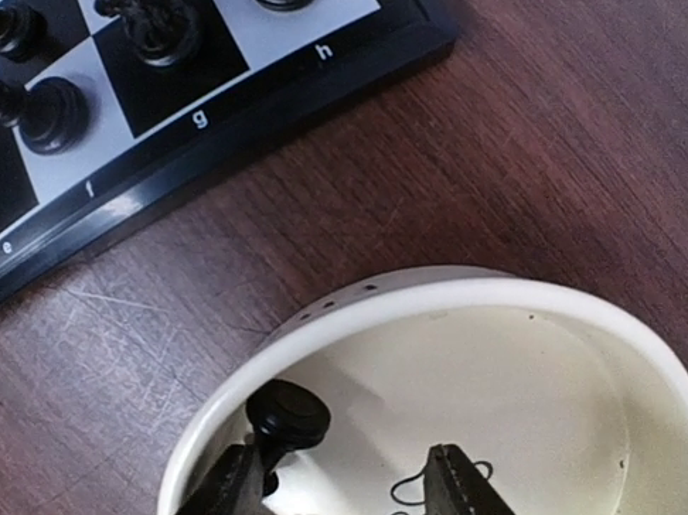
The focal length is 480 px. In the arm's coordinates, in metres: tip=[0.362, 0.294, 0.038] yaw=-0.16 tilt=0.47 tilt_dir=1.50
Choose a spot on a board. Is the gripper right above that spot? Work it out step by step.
Board: at (14, 211)
Spot straight below the gripper: (345, 443)
Gap right in the picture ≈ -0.084 m
Gap up in the picture ≈ 0.057 m
Picture right, in the arm's axes = (cos(yaw), sin(yaw)) = (cos(-0.16), sin(-0.16)) = (0.987, -0.159)
Picture up, in the arm's axes = (-sin(yaw), cos(yaw)) = (0.159, 0.987)
Move = gap right × picture right + gap up × picture up = -0.084 × (0.987, -0.159) + 0.057 × (0.159, 0.987) = (-0.074, 0.070) m
Target = tip + move = (0.362, 0.294) + (-0.074, 0.070) = (0.288, 0.364) m
Distance to move = √((-0.074)² + 0.070²) = 0.102 m
Lined up (within 0.02 m)? 0.102 ≥ 0.02, so no
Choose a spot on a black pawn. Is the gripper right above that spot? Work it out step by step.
Black pawn: at (14, 27)
Spot straight below the gripper: (345, 443)
Gap right in the picture ≈ -0.084 m
Gap up in the picture ≈ 0.105 m
Picture right, in the arm's axes = (cos(yaw), sin(yaw)) = (cos(-0.16), sin(-0.16)) = (0.987, -0.159)
Picture up, in the arm's axes = (-sin(yaw), cos(yaw)) = (0.159, 0.987)
Move = gap right × picture right + gap up × picture up = -0.084 × (0.987, -0.159) + 0.105 × (0.159, 0.987) = (-0.066, 0.117) m
Target = tip + move = (0.362, 0.294) + (-0.066, 0.117) = (0.296, 0.411) m
Distance to move = √((-0.066)² + 0.117²) = 0.134 m
Lined up (within 0.02 m)? 0.134 ≥ 0.02, so no
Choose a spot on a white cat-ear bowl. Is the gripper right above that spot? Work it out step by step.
White cat-ear bowl: at (569, 402)
Spot straight below the gripper: (345, 443)
Gap right in the picture ≈ 0.057 m
Gap up in the picture ≈ 0.006 m
Picture right, in the arm's axes = (cos(yaw), sin(yaw)) = (cos(-0.16), sin(-0.16)) = (0.987, -0.159)
Picture up, in the arm's axes = (-sin(yaw), cos(yaw)) = (0.159, 0.987)
Move = gap right × picture right + gap up × picture up = 0.057 × (0.987, -0.159) + 0.006 × (0.159, 0.987) = (0.057, -0.003) m
Target = tip + move = (0.362, 0.294) + (0.057, -0.003) = (0.419, 0.291) m
Distance to move = √(0.057² + (-0.003)²) = 0.057 m
Lined up (within 0.02 m)? 0.057 ≥ 0.02, so no
